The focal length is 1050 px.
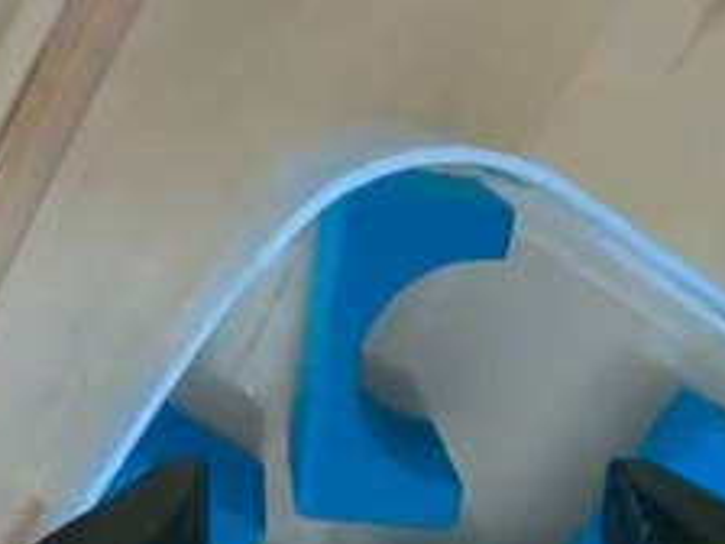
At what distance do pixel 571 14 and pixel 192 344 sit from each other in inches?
3.82

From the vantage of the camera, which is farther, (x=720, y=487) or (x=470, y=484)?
(x=470, y=484)

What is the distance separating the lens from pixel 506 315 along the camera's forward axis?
0.22 meters

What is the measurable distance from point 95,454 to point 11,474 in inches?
0.72

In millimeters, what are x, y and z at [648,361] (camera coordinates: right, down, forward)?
(61, 19, 227)

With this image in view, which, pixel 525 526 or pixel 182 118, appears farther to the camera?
pixel 525 526

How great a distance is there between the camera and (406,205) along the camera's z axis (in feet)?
0.58

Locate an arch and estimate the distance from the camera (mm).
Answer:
(341, 348), 182 mm

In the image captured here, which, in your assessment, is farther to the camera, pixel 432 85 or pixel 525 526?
pixel 525 526

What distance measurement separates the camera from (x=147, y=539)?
8.2 cm

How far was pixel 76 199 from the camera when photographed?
0.20 metres

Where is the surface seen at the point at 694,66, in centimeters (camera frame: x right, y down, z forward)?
(6.5, -4.0, 20.9)

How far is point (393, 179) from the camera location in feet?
0.59

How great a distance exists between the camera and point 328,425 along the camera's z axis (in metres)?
0.18

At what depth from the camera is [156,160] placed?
0.660ft

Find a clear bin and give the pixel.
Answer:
(254, 270)

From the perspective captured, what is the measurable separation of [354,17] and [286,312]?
59mm

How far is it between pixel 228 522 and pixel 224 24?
91 millimetres

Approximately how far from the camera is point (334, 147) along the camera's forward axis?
0.20m
